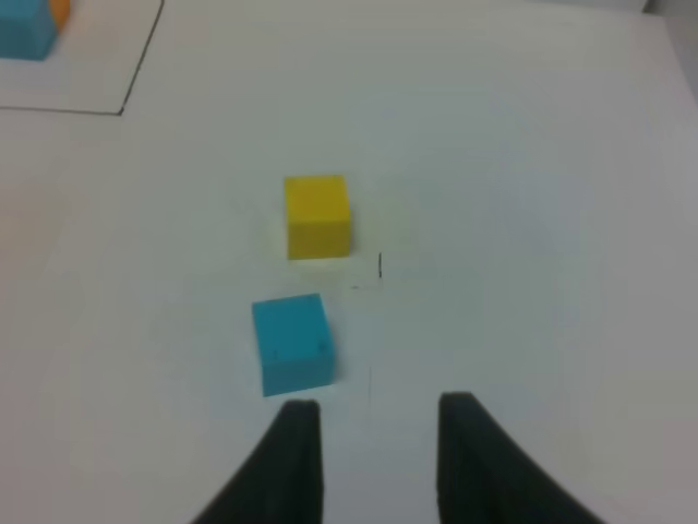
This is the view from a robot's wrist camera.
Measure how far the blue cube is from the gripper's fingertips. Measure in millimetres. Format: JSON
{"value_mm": 247}
